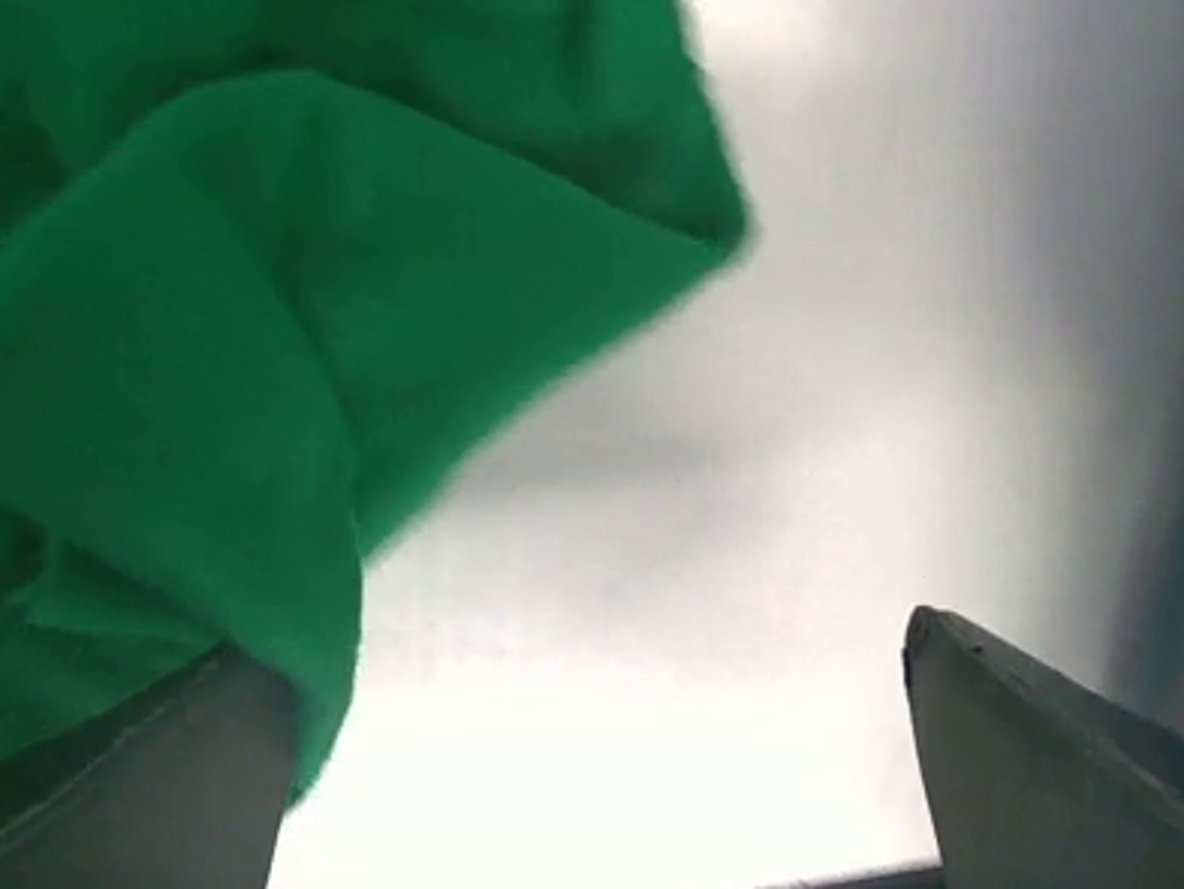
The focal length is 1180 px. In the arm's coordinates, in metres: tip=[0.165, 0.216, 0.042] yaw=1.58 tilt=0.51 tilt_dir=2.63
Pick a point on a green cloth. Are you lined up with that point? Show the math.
Green cloth: at (158, 140)
Spot straight below the gripper: (548, 533)
Gap right in the picture ≈ -0.044 m
Gap up in the picture ≈ 0.061 m
Picture right, in the arm's axes = (cos(yaw), sin(yaw)) = (cos(1.58), sin(1.58)) = (-0.009, 1.000)
Picture up, in the arm's axes = (-sin(yaw), cos(yaw)) = (-1.000, -0.009)
Move = gap right × picture right + gap up × picture up = -0.044 × (-0.009, 1.000) + 0.061 × (-1.000, -0.009) = (-0.061, -0.045) m
New position = tip + move = (0.165, 0.216) + (-0.061, -0.045) = (0.104, 0.171) m
Length of the move = √((-0.061)² + (-0.045)²) = 0.076 m
Lined up (within 0.02 m)? 0.076 ≥ 0.02, so no
